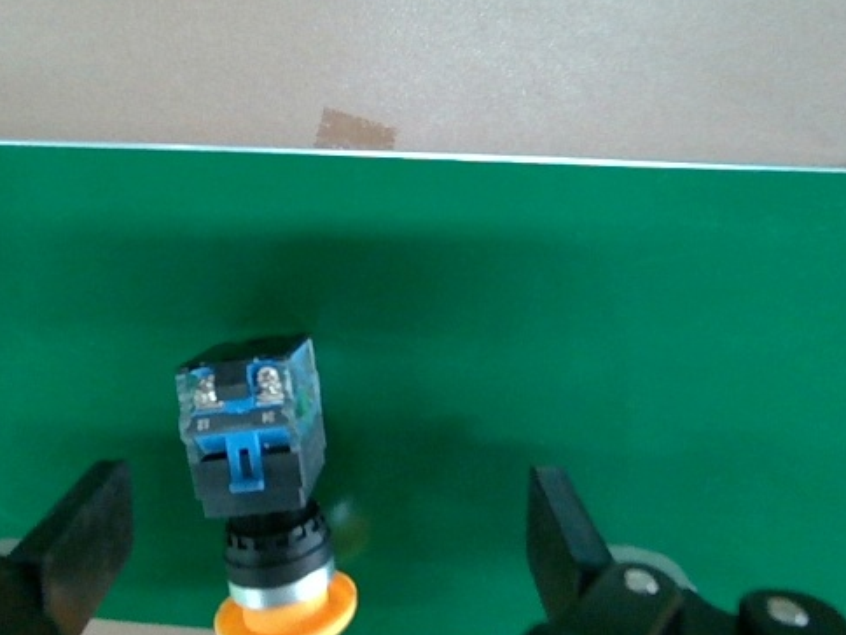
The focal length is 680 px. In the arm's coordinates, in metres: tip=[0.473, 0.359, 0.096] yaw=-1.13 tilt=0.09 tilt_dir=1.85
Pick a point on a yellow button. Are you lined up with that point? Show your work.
Yellow button: pixel (254, 478)
Where the gripper would land: (353, 428)
Offset right in the image ≈ -0.018 m
Offset up in the image ≈ 0.004 m
Image right, in the arm's axes = (cos(yaw), sin(yaw)) = (cos(-1.13), sin(-1.13)) = (0.427, -0.904)
Image up, in the arm's axes = (-sin(yaw), cos(yaw)) = (0.904, 0.427)
Move = offset right × image right + offset up × image up = -0.018 × (0.427, -0.904) + 0.004 × (0.904, 0.427) = (-0.004, 0.018) m
Goal = tip + move = (0.473, 0.359) + (-0.004, 0.018) = (0.469, 0.377) m
Length of the move = √((-0.004)² + 0.018²) = 0.018 m
Lined up (within 0.02 m)? 0.018 < 0.02, so yes
